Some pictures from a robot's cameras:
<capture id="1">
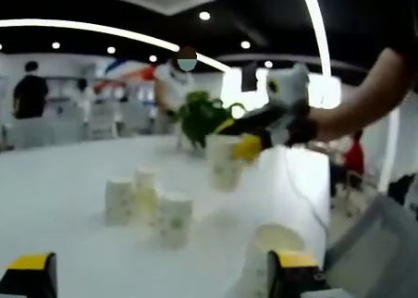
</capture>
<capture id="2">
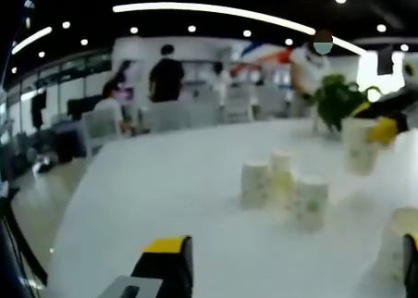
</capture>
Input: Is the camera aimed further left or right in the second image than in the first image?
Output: left
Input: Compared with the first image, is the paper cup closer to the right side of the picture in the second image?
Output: yes
